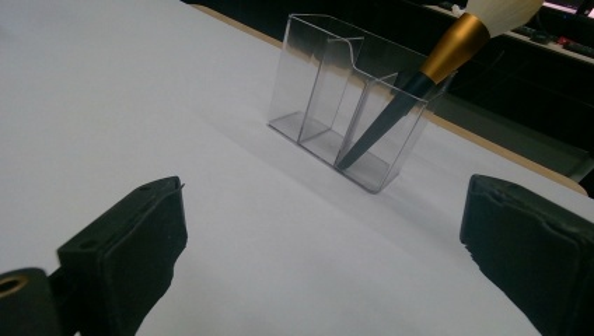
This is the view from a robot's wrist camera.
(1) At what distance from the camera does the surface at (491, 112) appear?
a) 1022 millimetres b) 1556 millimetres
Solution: b
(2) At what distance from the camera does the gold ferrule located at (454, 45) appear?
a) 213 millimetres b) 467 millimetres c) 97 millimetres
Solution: a
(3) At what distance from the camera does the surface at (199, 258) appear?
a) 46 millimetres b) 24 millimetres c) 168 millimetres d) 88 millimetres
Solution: c
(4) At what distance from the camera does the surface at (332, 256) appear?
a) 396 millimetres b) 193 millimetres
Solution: b
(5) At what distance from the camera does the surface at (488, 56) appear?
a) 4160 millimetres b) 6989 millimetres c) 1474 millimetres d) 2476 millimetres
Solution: c
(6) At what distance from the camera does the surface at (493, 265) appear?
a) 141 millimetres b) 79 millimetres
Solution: b
